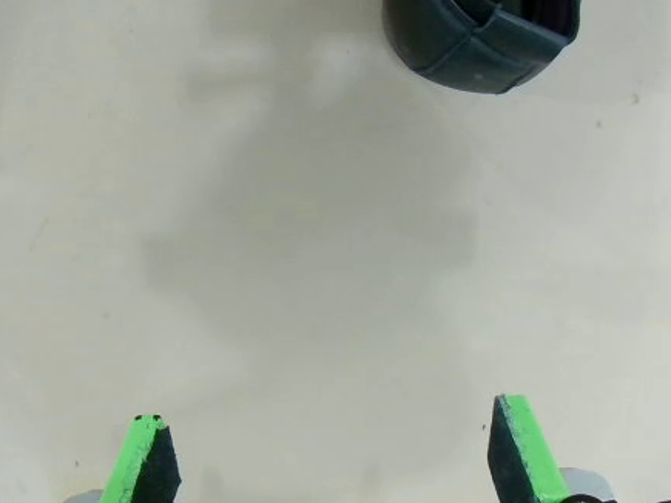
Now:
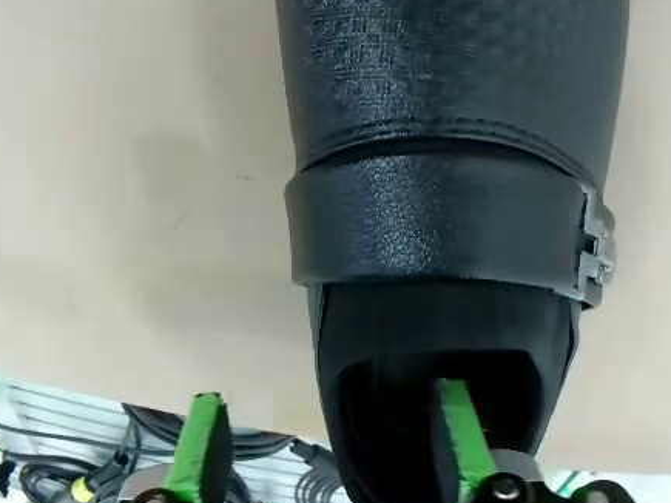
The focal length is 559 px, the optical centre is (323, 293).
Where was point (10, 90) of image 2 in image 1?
out of view
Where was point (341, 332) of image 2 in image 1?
moved
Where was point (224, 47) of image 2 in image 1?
out of view
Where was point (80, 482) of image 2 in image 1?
out of view
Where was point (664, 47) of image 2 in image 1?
[194, 170]
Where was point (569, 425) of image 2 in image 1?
[279, 491]
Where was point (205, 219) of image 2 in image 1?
out of view
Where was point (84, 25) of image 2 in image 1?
out of view
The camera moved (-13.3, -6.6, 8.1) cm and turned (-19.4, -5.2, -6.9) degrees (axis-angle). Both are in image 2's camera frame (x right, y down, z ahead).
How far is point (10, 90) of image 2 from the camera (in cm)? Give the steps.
In image 1: out of view, so can't triangulate
Depth by eye ≈ 17.4 cm
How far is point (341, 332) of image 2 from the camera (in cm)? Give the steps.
In image 1: it moved, so can't triangulate
Depth by eye ≈ 11.8 cm
